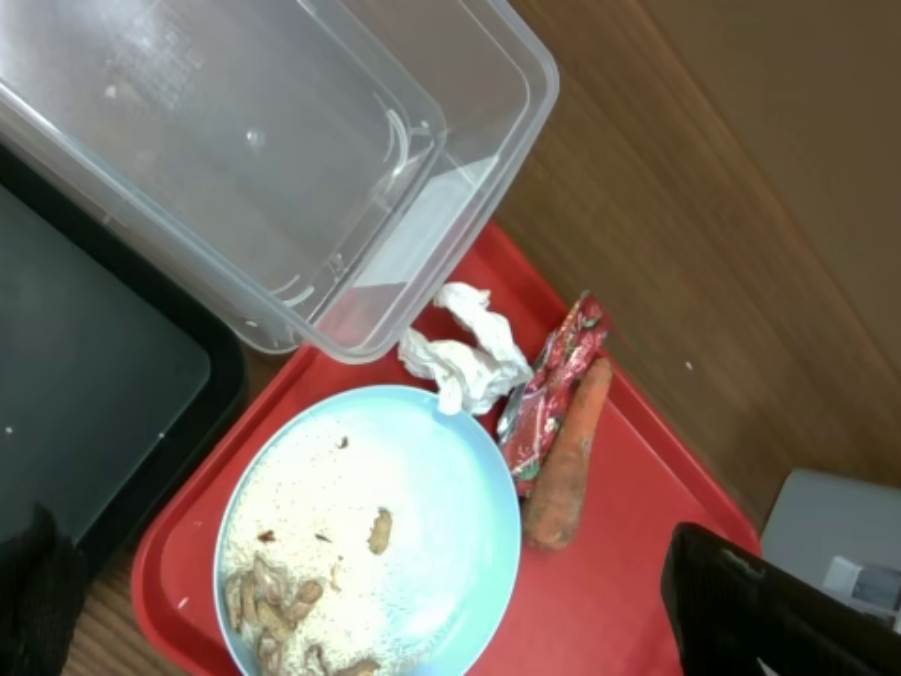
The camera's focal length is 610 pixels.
In this image, the red tray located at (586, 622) sits on the gripper's right.
The fingertips would come level with the red tray after a forward move of 22.0 cm.
